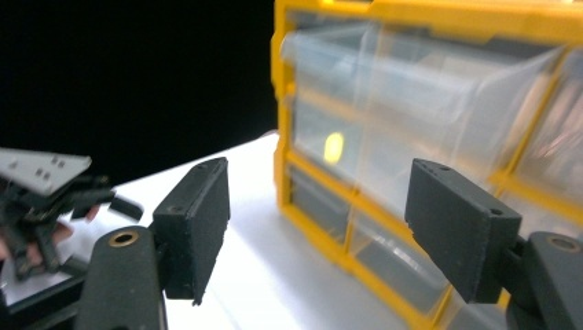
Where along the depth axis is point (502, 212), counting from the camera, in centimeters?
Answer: 7.0 centimeters.
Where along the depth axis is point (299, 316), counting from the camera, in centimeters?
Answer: 34.0 centimeters.
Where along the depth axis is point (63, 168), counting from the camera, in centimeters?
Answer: 31.1 centimeters.
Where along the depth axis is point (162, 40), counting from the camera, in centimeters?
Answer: 110.8 centimeters.
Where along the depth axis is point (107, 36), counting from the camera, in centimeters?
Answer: 100.9 centimeters.
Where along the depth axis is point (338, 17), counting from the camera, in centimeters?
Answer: 26.2 centimeters.
